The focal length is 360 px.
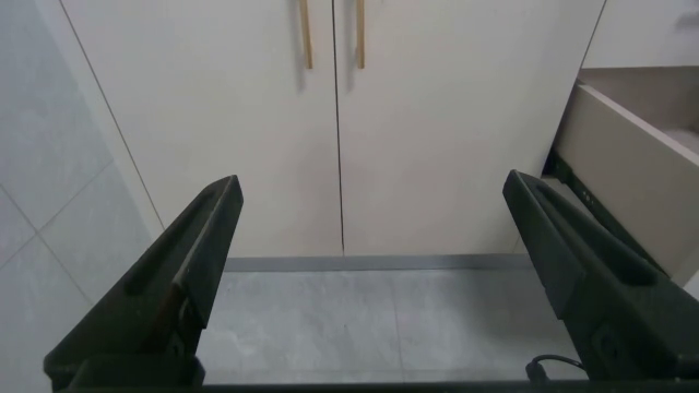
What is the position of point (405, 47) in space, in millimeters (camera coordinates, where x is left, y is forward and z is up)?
(-94, 577, 249)

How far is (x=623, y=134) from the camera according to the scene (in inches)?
20.79

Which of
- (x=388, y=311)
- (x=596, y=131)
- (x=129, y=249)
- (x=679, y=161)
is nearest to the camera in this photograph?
(x=679, y=161)

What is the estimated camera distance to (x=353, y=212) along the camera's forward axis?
2.617 ft

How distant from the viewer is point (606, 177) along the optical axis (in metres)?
0.57

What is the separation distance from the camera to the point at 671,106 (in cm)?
67.7

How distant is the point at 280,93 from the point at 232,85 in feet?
0.27

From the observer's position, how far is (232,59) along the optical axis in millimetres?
581

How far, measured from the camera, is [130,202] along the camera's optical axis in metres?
0.73

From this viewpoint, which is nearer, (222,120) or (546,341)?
(222,120)

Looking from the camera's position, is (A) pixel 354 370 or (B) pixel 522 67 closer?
(B) pixel 522 67

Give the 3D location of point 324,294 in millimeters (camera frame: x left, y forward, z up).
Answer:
(59, 923, -240)

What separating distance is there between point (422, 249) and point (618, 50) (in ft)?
1.78

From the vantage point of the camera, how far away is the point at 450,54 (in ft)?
1.92

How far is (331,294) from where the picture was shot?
923mm

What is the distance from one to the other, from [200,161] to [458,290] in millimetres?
691

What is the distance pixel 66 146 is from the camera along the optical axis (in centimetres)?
57.0

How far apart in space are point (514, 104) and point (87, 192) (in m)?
0.77

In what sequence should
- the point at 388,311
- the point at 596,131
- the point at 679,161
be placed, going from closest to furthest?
the point at 679,161 → the point at 596,131 → the point at 388,311

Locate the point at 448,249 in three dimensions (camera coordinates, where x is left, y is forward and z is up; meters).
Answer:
(-0.248, 0.880, -0.119)

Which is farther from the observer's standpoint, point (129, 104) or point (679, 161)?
point (129, 104)

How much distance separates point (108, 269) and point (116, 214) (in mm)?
104

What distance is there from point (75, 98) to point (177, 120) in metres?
0.16
